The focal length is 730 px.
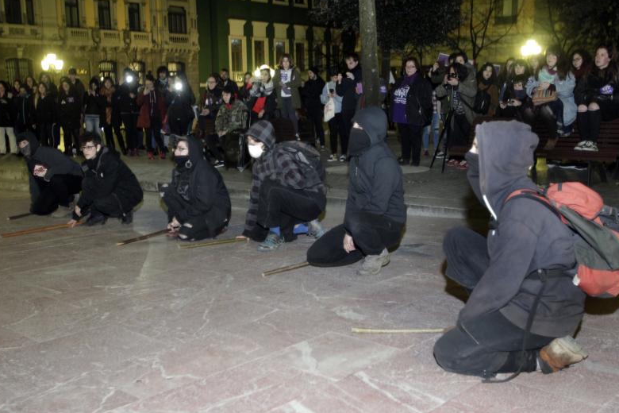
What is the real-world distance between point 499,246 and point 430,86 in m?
8.70

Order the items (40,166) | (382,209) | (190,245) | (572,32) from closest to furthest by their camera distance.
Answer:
(382,209), (190,245), (40,166), (572,32)

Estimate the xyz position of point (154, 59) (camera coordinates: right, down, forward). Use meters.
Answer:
(-9.41, -8.93, 44.39)

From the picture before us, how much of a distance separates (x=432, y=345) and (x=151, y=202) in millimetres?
7210

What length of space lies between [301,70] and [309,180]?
43.4 m

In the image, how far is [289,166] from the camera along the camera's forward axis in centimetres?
728

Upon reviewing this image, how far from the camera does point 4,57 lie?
3725cm

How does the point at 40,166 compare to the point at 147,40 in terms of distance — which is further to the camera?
the point at 147,40

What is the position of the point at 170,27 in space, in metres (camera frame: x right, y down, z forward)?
(-8.52, -10.94, 44.74)

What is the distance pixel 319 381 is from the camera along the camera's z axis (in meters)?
4.06

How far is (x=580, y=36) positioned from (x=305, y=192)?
2537 cm

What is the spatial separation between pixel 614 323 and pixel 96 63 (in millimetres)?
40001

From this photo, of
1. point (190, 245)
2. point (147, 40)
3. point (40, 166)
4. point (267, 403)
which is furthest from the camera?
point (147, 40)

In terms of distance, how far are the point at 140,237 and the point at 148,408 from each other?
450cm

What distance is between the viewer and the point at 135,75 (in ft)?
59.2

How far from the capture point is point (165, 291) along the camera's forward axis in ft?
19.7

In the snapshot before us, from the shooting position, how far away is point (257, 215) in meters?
7.47

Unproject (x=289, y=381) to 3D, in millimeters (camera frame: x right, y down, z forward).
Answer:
(-112, 972, 4066)

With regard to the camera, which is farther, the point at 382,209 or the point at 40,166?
the point at 40,166

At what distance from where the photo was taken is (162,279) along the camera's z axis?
640 cm

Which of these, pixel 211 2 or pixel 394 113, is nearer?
pixel 394 113

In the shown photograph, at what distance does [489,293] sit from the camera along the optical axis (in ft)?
12.4

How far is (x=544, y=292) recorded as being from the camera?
3846 millimetres
